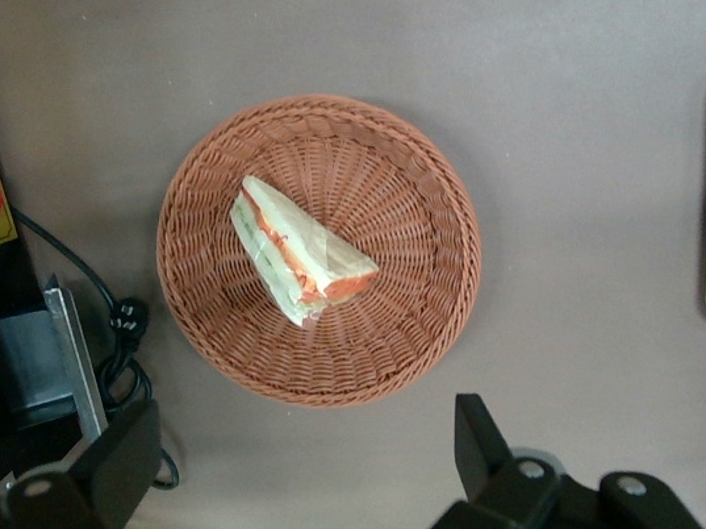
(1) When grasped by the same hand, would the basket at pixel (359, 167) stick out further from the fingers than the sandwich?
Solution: Yes.
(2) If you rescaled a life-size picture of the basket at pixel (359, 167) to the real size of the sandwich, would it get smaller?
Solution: Yes.
